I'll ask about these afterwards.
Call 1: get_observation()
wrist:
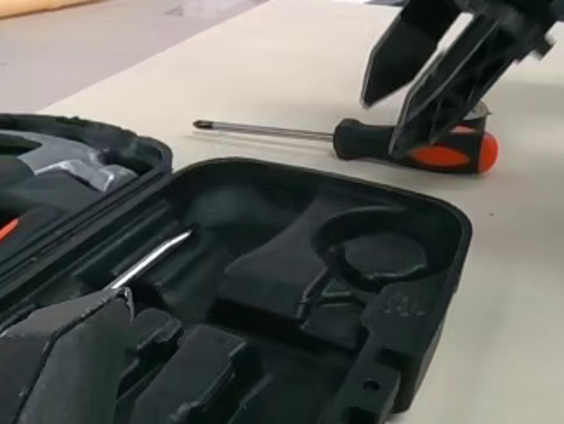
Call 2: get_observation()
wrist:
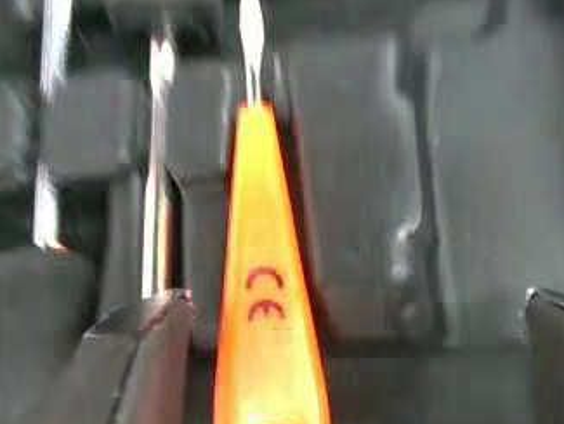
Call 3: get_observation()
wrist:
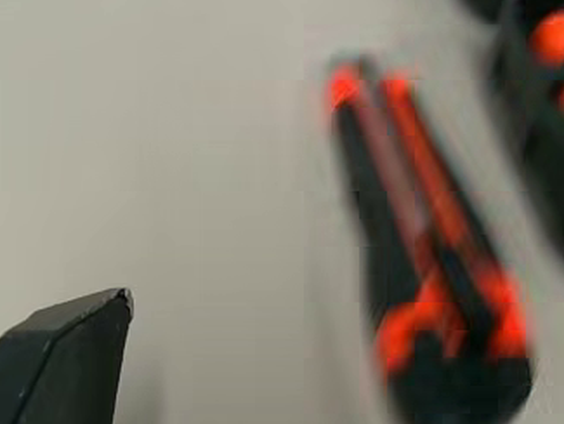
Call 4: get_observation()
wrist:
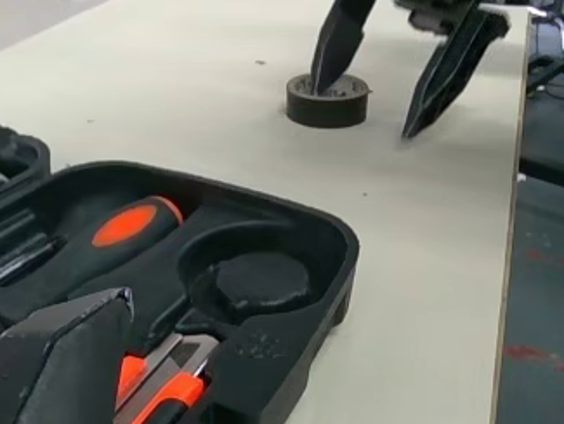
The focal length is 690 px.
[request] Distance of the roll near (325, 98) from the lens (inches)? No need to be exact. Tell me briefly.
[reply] Roughly 15in.
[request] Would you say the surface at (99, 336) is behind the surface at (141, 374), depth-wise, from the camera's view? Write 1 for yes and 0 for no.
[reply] 0
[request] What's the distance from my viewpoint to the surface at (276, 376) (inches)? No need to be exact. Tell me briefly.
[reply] About 8in from the camera.
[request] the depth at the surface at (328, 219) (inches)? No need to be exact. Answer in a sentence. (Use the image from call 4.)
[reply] The depth is 10in.
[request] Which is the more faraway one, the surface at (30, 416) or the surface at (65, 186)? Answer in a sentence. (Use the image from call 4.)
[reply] My answer is the surface at (65, 186).
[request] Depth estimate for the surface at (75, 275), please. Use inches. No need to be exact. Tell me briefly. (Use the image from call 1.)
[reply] Depth: 10in.
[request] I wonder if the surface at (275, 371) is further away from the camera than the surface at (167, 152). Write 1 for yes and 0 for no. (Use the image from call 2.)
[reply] 0
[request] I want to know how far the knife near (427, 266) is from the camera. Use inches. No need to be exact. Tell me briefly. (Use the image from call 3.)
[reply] Around 7in.
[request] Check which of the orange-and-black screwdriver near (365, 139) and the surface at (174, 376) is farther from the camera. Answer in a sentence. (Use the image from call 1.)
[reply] I'd go with the orange-and-black screwdriver near (365, 139).
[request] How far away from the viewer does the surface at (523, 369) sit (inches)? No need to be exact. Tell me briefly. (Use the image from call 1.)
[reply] Looks like 9in.
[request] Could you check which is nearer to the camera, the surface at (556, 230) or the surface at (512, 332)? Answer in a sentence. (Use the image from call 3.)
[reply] That's the surface at (512, 332).
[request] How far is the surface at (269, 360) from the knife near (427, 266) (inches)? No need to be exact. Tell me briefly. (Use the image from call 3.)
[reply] Estimated: 2in.
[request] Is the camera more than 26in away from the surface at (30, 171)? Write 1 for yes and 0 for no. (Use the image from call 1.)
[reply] 0
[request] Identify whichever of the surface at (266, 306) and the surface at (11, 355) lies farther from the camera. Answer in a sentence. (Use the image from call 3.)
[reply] The surface at (266, 306) lies farther out.
